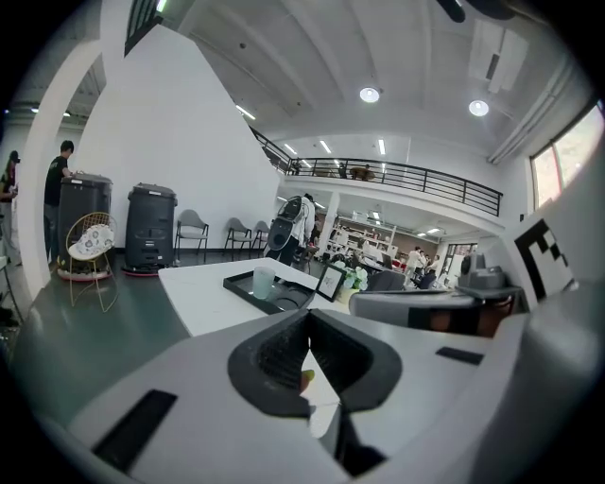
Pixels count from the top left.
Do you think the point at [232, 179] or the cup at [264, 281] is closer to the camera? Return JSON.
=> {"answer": "cup at [264, 281]"}
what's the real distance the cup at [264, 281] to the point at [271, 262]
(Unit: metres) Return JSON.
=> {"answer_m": 0.478}
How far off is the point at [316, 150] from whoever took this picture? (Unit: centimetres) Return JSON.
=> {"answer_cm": 701.0}
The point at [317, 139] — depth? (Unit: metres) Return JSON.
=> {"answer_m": 6.147}
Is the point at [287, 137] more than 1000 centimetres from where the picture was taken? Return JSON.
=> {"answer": false}
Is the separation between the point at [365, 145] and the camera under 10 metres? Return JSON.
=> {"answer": true}
